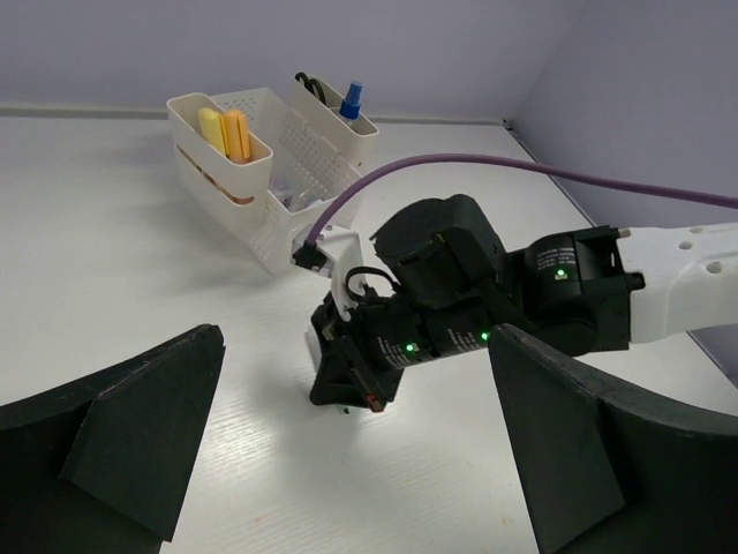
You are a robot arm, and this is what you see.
Pixel (80, 361) and pixel (660, 532): which one is nearer to the camera? Use a full sentence.

In the depth comparison of pixel (80, 361) and pixel (660, 532), the closer one is pixel (660, 532).

Looking at this photo, what's the depth of pixel (87, 483)? Tell me briefly.

The scene depth at pixel (87, 483) is 3.2 in.

Compute the depth of pixel (32, 456) in camera coordinates. Tell me briefly.

The photo places pixel (32, 456) at a depth of 2.7 in.

Need the farther of pixel (671, 356) and pixel (122, 251) from the camera. Use a full sentence.

Of pixel (671, 356) and pixel (122, 251), the more distant from the viewpoint is pixel (671, 356).

Does pixel (75, 339) lie beyond 40 in of the camera?

No.

